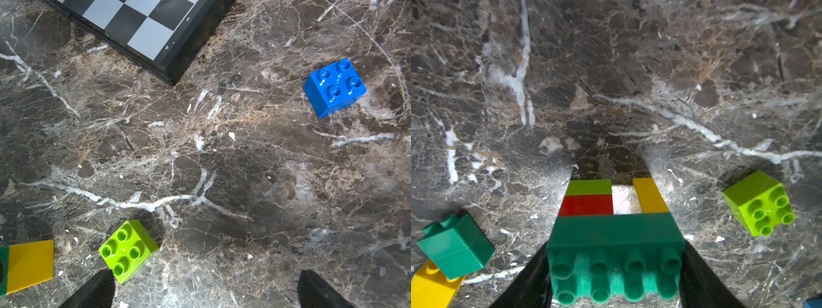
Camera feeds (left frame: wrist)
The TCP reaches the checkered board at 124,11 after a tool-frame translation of 8.0 cm to the left, 12.6 cm up and 17.2 cm forward.
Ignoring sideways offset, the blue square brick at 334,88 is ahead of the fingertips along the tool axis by 10.5 cm.
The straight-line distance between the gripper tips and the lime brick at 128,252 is 8.3 cm.
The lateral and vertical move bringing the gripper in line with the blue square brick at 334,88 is 10.2 cm to the right and 6.8 cm up.
